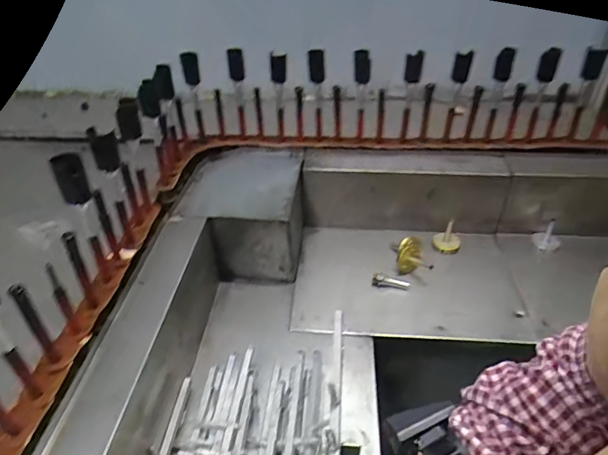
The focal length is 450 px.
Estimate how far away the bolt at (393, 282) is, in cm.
104.4
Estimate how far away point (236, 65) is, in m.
1.050
